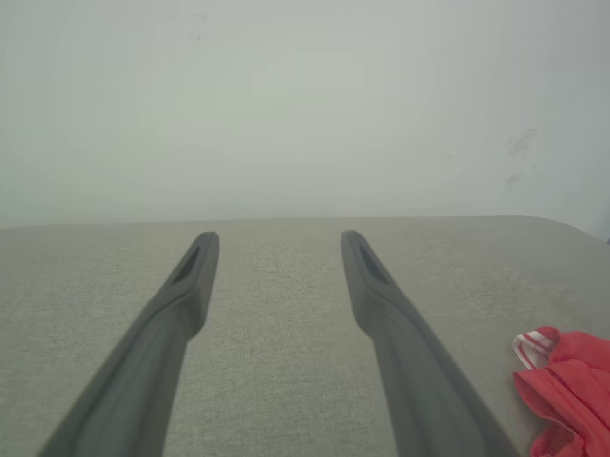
<question>From this vantage point, how far off is point (77, 30)?</question>
<answer>About 44.5 centimeters.</answer>
<question>From this vantage point, how far off is point (382, 236)?</question>
<answer>About 46.2 centimeters.</answer>
<question>From this vantage point, how far off is point (207, 129)?</question>
<answer>About 56.2 centimeters.</answer>
<question>From this vantage point, how far off is point (258, 322)?</question>
<answer>About 29.0 centimeters.</answer>
<question>From this vantage point, how far off is point (251, 31)?</question>
<answer>About 50.6 centimeters.</answer>
